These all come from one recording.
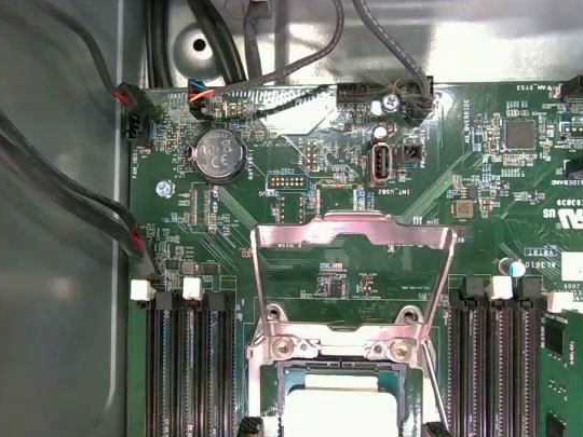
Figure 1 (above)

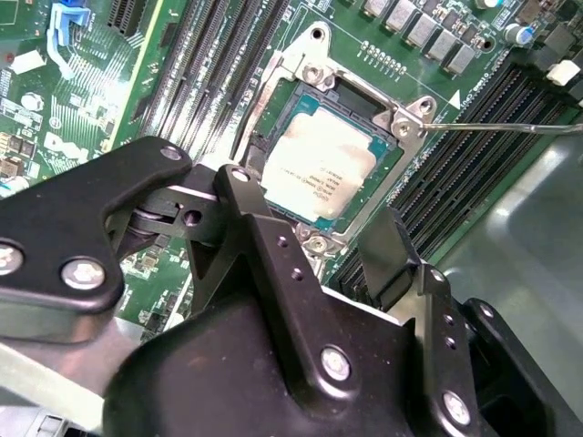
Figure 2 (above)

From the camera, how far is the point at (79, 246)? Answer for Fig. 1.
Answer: Approximately 15.8cm
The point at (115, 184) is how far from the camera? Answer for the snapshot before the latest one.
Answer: Approximately 17.6cm
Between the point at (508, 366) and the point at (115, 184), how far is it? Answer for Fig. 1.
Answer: Approximately 17.7cm
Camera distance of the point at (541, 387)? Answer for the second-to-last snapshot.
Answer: Approximately 16.8cm
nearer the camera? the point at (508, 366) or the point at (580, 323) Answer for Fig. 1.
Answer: The point at (580, 323)
